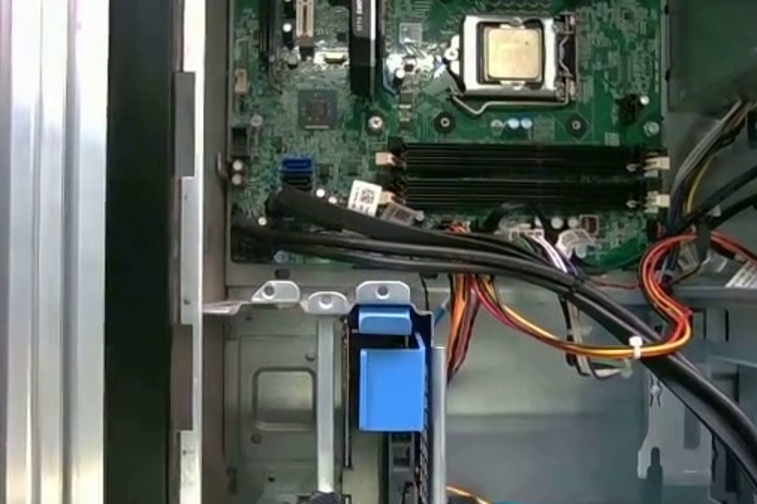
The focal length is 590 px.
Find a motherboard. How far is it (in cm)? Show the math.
Position in the image: (440, 71)
Opposite edges: (231, 82), (660, 91)
Apparent span = √((660 - 231)² + (91 - 82)²) = 429 px
Real span ≈ 24.3 cm
Depth = focal length · real span / apparent span = 590 · 24.3 / 429 = 33.4 cm
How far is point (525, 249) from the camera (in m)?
0.277
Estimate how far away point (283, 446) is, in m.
0.338
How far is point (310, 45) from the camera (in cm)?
32.5
